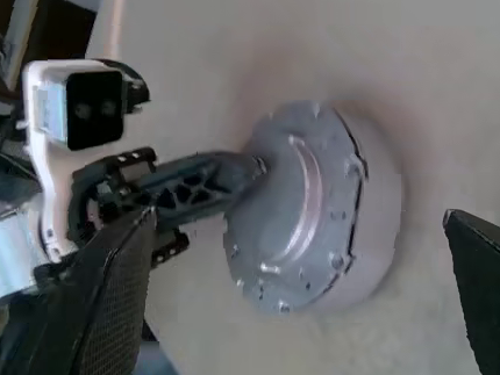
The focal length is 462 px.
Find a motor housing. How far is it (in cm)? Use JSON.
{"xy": [374, 213], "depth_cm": 17.9}
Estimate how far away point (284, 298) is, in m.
0.19
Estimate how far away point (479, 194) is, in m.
0.17
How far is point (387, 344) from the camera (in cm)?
18.5
